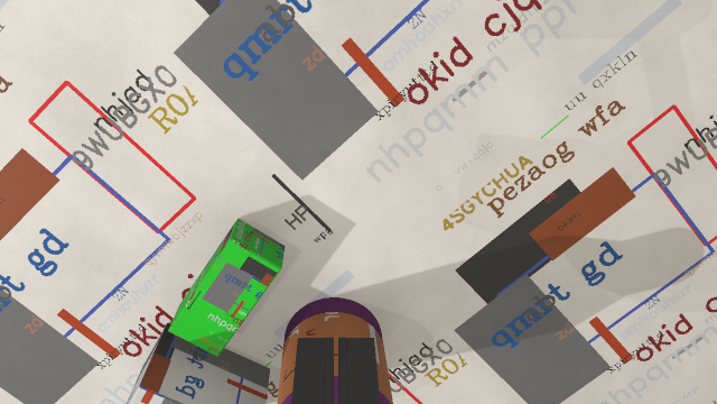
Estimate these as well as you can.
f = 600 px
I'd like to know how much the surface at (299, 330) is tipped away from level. 90°
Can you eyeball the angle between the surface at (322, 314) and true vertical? 1°
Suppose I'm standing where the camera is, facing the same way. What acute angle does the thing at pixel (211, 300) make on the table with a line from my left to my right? 55°
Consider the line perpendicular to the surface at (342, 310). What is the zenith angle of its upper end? 89°
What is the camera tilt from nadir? 21°
